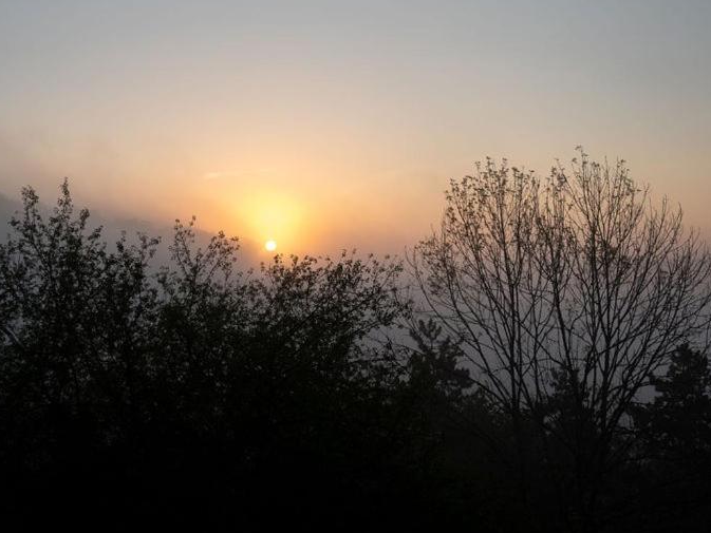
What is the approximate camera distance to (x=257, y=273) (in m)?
14.4

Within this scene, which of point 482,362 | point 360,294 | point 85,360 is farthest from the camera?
point 482,362

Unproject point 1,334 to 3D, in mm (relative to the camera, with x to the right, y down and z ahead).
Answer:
(-7423, 1430, 11220)

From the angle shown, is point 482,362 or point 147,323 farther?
point 482,362

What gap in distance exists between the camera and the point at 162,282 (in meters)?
12.6

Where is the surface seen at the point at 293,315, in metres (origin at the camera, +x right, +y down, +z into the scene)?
(-1.48, 1.13, 13.00)

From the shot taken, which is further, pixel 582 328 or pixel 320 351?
pixel 582 328

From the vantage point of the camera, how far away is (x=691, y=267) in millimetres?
14759

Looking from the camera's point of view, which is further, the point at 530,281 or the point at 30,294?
the point at 530,281

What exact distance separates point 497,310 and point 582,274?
7.81 feet

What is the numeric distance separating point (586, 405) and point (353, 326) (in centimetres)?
796

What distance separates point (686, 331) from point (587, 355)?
2.27 metres

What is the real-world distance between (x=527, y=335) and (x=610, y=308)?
2307 mm

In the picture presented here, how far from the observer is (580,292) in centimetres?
1515

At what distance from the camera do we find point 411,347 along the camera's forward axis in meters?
15.6

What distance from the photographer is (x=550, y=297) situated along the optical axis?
15.3 metres

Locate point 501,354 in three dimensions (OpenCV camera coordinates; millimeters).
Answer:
(4112, 2481, 16479)

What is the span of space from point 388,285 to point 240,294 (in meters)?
3.73

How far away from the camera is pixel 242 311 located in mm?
12514

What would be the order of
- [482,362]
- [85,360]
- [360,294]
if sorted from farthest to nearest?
[482,362] → [360,294] → [85,360]

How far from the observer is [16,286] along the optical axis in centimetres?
1142

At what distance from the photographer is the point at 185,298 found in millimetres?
12458

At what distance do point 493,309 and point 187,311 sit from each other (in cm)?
842
